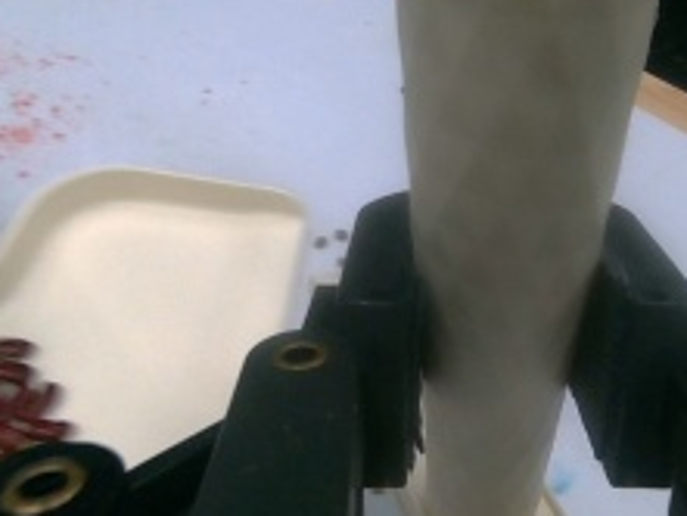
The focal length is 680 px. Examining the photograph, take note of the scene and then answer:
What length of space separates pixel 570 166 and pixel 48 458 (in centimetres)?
5.7

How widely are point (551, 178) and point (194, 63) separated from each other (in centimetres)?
37.4

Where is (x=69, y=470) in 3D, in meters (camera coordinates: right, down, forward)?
(-0.024, 0.019, 0.064)

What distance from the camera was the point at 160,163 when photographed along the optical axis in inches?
13.22

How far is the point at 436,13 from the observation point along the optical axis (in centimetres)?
6.2

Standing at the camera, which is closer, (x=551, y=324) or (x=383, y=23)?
(x=551, y=324)

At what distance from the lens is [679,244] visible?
1.065 feet

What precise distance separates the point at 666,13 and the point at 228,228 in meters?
1.863

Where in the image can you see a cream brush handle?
(520,91)

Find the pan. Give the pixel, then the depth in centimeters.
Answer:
(166,262), 28.8 centimeters

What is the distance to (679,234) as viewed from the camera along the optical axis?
330 millimetres

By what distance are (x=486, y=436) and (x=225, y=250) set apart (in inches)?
8.40

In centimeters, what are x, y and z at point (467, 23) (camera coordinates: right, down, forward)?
(1.2, -2.2, 6.1)

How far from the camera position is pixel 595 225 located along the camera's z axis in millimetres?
77

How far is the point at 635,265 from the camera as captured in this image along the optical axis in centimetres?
8.0

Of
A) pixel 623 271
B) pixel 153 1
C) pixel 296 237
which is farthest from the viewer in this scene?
pixel 153 1

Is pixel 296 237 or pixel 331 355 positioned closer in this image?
pixel 331 355

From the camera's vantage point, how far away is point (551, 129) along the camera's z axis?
0.065 meters

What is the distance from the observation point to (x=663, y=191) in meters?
0.358
